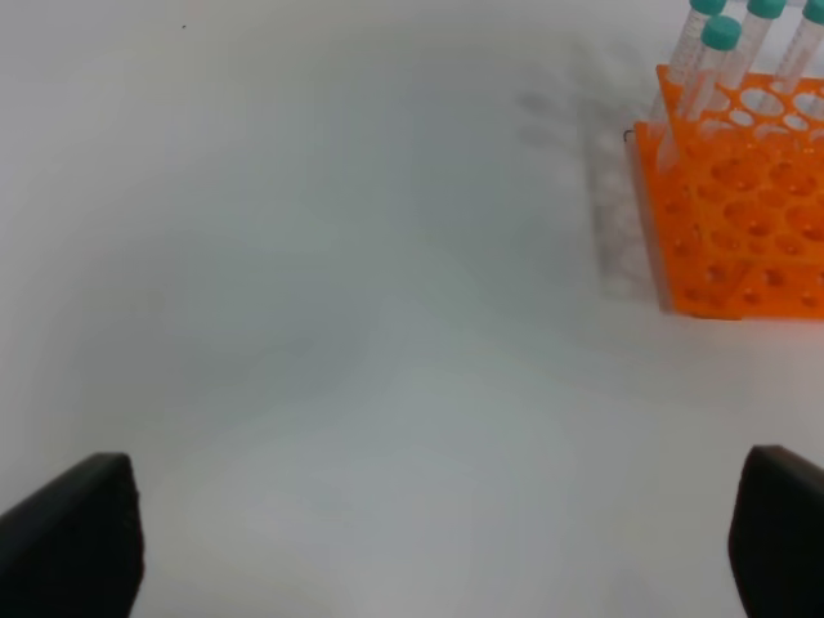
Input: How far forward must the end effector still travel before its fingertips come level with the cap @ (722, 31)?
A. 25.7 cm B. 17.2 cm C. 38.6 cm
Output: C. 38.6 cm
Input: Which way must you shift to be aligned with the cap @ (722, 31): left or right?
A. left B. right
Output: B. right
